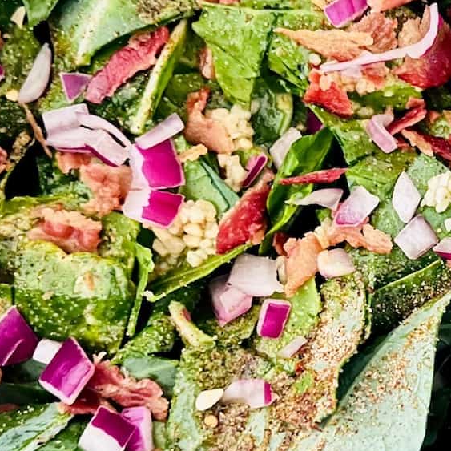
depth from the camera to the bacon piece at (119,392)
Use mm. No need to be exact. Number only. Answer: 391
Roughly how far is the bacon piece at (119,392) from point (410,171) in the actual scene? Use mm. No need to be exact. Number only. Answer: 97
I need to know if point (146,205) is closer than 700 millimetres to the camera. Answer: yes
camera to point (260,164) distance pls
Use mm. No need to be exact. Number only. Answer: 402
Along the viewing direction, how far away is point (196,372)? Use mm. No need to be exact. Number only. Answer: 389
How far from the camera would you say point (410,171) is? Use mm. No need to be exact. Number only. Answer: 392
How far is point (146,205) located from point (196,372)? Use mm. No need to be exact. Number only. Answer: 47
